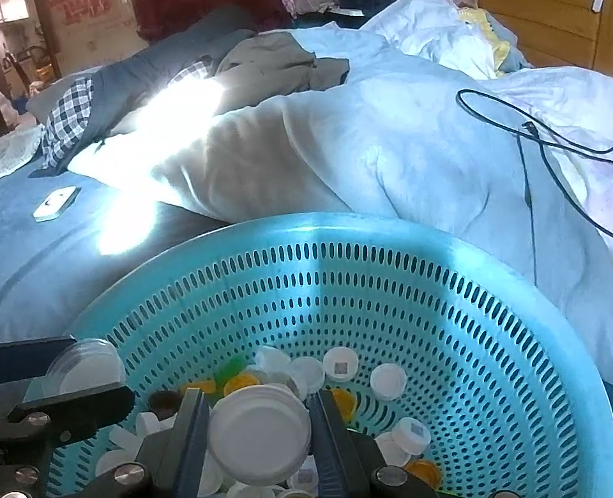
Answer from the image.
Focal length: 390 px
- How far is point (x=555, y=403) from me, looking through this camera?
- 20.0 cm.
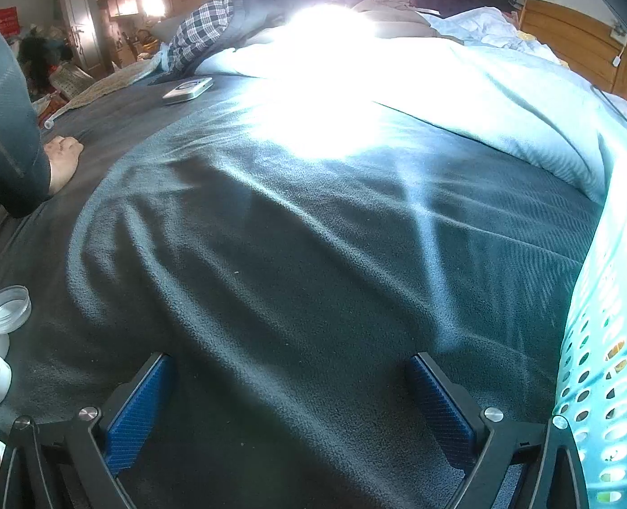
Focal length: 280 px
- How far is point (x=106, y=145) from me, looking through this camera?
- 26.1 cm.
